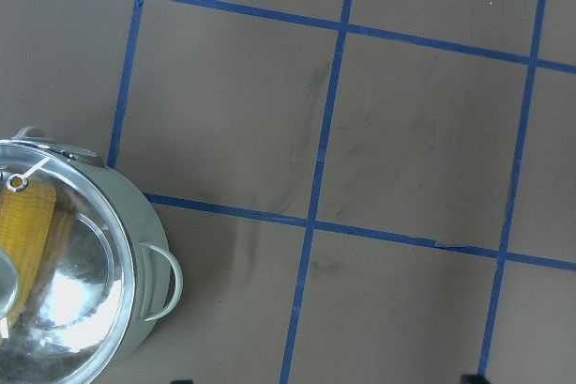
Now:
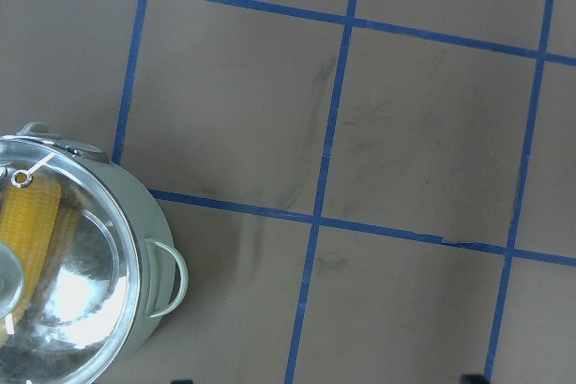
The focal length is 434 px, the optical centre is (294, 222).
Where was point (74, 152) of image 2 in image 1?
[69, 156]
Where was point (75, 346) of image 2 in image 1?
[70, 350]
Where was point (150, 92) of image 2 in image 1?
[145, 96]
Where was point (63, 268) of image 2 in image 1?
[58, 271]
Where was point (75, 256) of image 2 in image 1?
[70, 260]
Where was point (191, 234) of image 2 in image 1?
[186, 237]
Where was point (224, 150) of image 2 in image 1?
[219, 154]
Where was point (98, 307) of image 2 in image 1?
[93, 311]
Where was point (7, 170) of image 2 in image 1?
[3, 174]
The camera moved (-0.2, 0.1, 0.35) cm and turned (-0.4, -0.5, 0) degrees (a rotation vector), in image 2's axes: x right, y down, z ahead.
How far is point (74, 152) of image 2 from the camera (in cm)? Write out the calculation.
Same point in image 1: (69, 156)
Lens distortion: small
Without the rotation = (69, 156) rotated by (0.4, 0.5, 0) degrees = (74, 153)
Parallax in y = 153 - 152 = 1 px, too small to triangulate
Depth by eye ~ 40.2 cm
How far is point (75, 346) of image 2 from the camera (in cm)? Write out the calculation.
Same point in image 1: (70, 350)
Lens distortion: small
Without the rotation = (70, 350) rotated by (0.4, 0.5, 0) degrees = (75, 346)
Parallax in x = 75 - 75 = 0 px, too small to triangulate
Depth by eye ~ 41.8 cm
